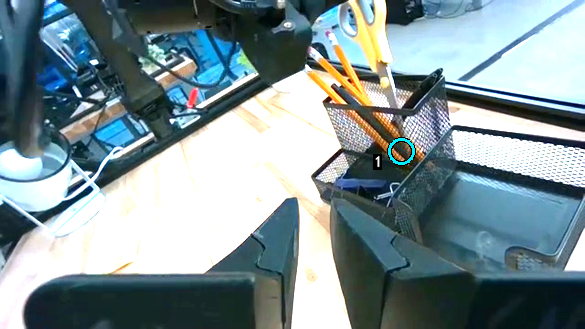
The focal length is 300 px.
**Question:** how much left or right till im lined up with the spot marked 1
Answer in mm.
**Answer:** The off-center distance of the spot marked 1 from the gripper centerline is 96 mm right.

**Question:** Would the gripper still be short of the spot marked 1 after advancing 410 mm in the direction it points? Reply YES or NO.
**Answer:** NO

